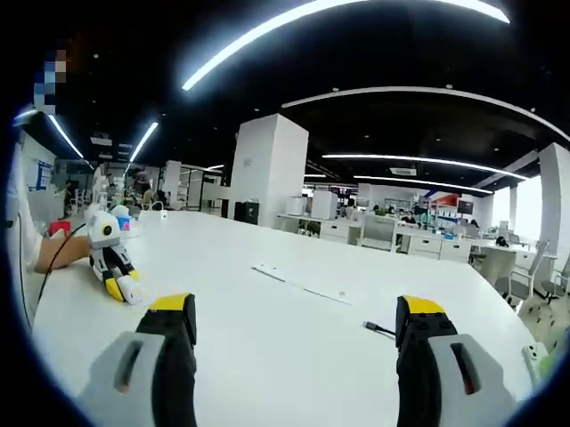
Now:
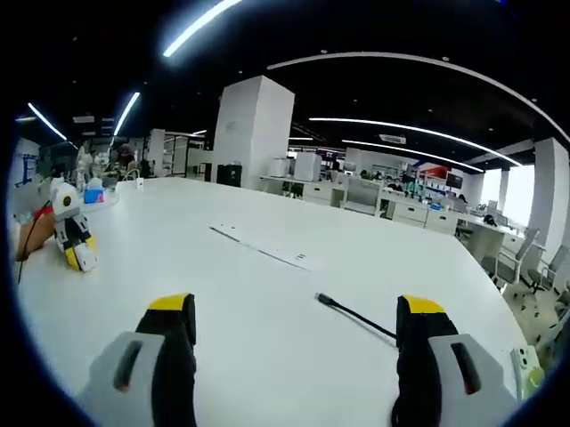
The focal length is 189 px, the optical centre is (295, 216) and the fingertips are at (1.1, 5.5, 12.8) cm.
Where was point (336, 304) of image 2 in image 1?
[380, 329]
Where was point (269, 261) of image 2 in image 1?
[313, 298]
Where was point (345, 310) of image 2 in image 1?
[388, 332]
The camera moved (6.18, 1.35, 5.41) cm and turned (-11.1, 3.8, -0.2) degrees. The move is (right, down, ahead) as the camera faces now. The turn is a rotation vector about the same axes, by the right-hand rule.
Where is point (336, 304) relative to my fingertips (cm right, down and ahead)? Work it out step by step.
In image 1: (380, 329)
Lens distortion: too large to triangulate
Estimated depth ≈ 22.2 cm
Right of the camera ≈ 5.2 cm
Down from the camera ≈ 11.5 cm
Offset = (right, down, depth) - fingertips = (5.2, 11.5, 22.2) - (1.1, 5.5, 12.8) = (4.1, 6.0, 9.4) cm
Between the fingers? no
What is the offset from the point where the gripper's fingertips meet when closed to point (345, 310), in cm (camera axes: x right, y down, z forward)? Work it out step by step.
In image 1: (388, 332)
Lens distortion: too large to triangulate
Estimated depth ≈ 21.2 cm
Right of the camera ≈ 6.2 cm
Down from the camera ≈ 11.9 cm
Offset = (right, down, depth) - fingertips = (6.2, 11.9, 21.2) - (1.1, 5.5, 12.8) = (5.1, 6.4, 8.4) cm
Between the fingers? no
